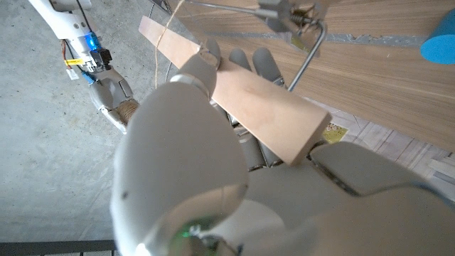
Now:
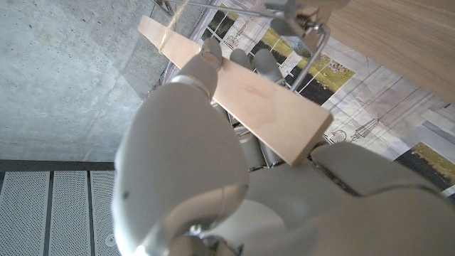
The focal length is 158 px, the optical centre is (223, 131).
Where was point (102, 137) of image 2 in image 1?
[104, 210]
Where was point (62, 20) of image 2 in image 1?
[91, 107]
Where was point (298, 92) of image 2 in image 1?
hidden
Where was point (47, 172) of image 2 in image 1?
[38, 255]
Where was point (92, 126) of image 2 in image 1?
[96, 199]
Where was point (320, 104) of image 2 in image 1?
hidden
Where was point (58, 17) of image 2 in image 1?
[89, 104]
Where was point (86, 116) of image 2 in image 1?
[93, 189]
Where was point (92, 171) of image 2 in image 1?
[85, 253]
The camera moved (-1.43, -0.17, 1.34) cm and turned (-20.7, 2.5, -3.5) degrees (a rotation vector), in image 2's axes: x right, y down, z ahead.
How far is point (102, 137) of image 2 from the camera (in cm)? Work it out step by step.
Same point in image 1: (104, 210)
Lens distortion: small, but non-square pixels can throw off triangulation
Estimated depth ~ 120.0 cm
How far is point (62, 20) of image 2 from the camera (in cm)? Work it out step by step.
Same point in image 1: (91, 107)
Lens distortion: small, but non-square pixels can throw off triangulation
Estimated depth ~ 72.1 cm
